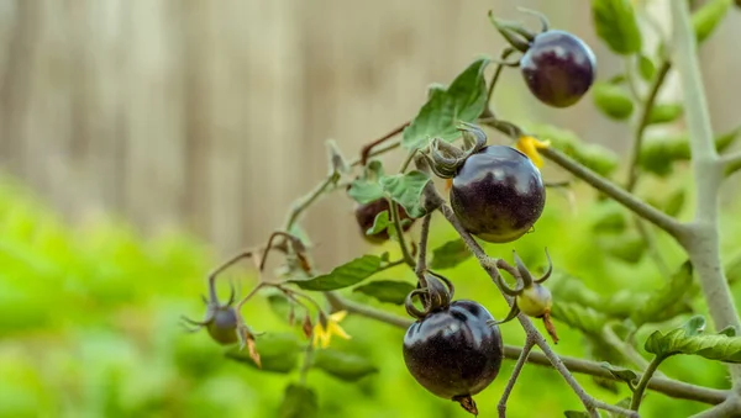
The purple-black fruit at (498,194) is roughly 3 centimeters across.
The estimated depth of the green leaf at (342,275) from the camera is 55 centimeters.
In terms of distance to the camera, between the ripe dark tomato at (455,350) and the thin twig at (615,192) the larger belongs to the thin twig.
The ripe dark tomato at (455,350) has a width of 3 centimeters.
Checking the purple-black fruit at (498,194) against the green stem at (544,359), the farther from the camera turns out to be the green stem.
